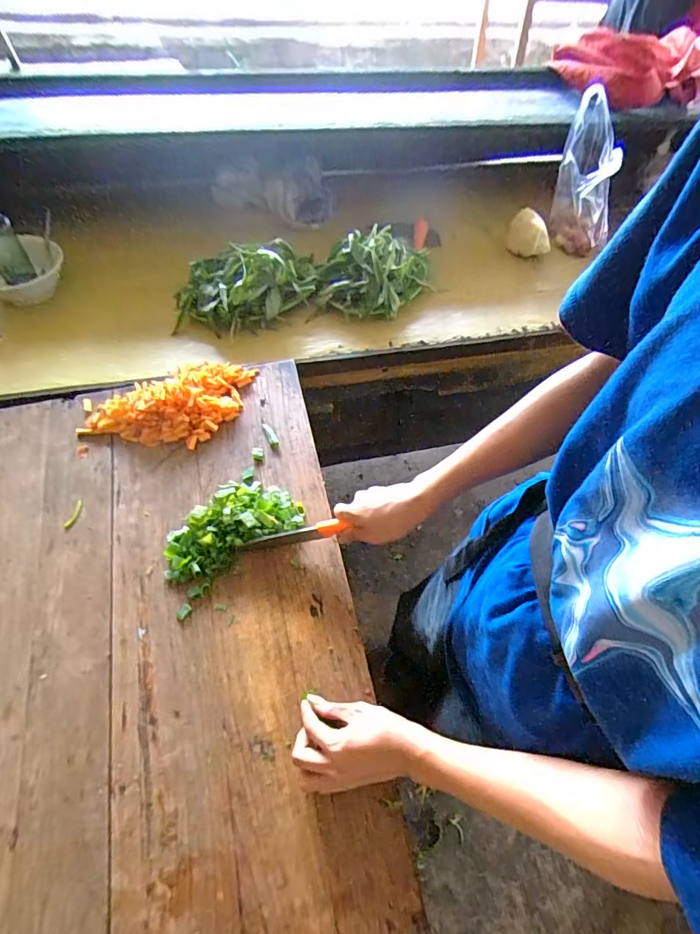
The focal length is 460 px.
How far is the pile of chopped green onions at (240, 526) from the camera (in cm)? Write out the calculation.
Edge pixels: (166, 581), (292, 496)
Actual span: about 19.6 cm
Apparent span = sqrt((292 - 166)^2 + (581 - 496)^2) = 152 px
Depth = focal length * actual span / apparent span = 460 * 19.6 / 152 = 59.3 cm
